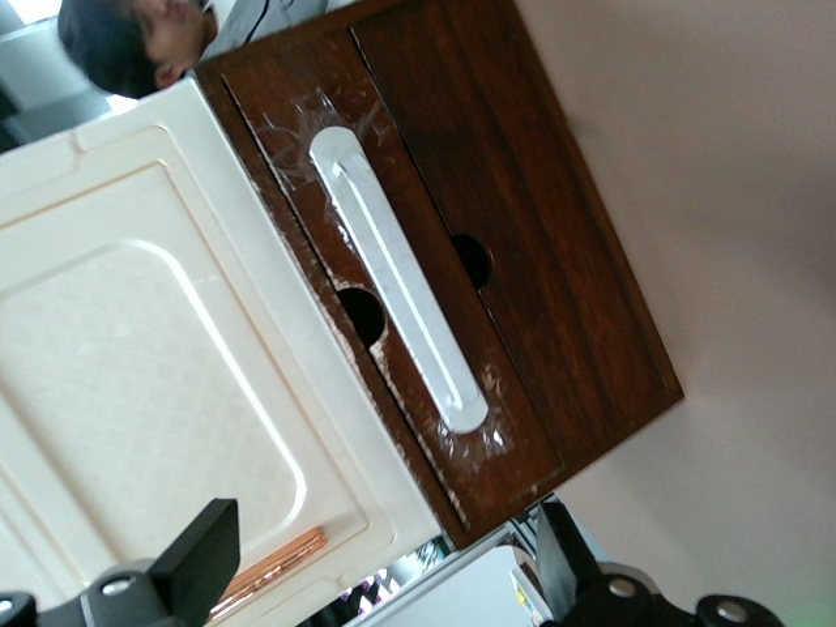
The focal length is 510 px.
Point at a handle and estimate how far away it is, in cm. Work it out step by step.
Position in the image: (392, 274)
Endpoints: (323, 130), (474, 430)
Size in pixels = √((474 - 323)² + (430 - 130)²) = 336 px
Real size ≈ 21.4 cm
Distance from the camera = focal length × real size / size in pixels = 510 × 21.4 / 336 = 32.5 cm
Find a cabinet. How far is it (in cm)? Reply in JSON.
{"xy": [157, 366], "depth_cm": 30.4}
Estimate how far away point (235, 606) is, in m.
0.320
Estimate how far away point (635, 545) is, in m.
0.685
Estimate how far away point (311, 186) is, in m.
0.309
